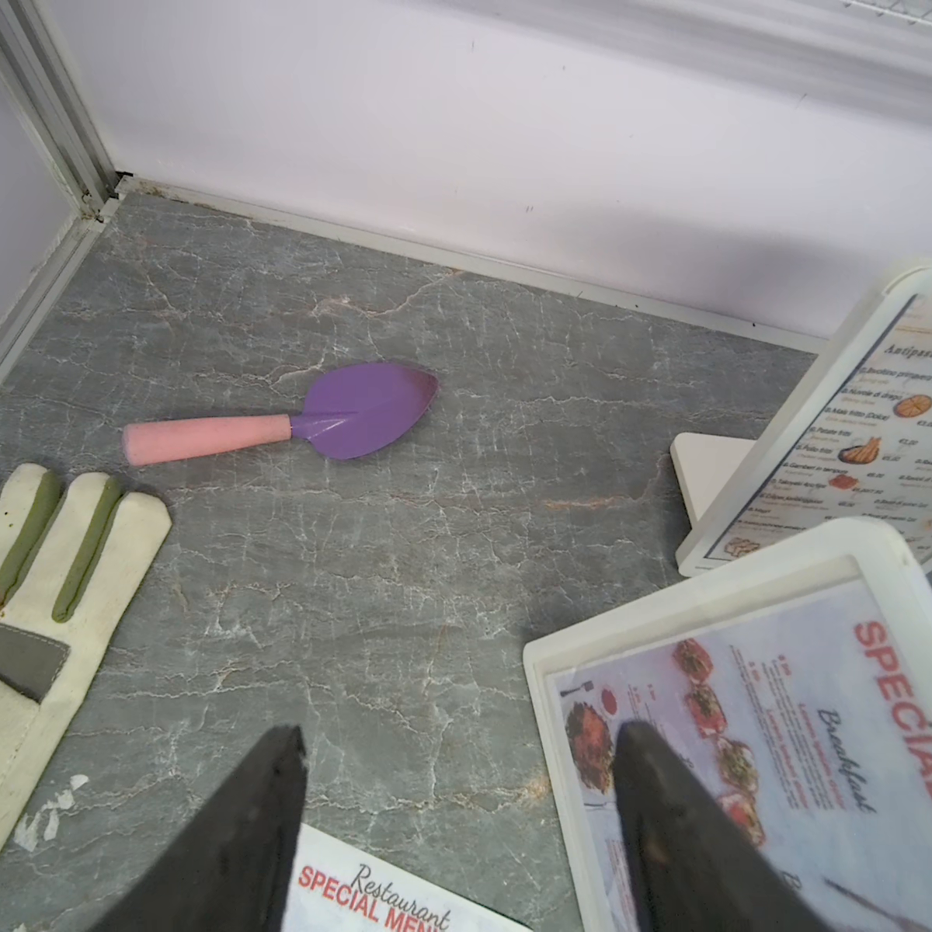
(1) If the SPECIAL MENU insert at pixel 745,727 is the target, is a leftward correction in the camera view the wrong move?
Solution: yes
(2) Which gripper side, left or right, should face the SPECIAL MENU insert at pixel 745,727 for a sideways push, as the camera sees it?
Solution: right
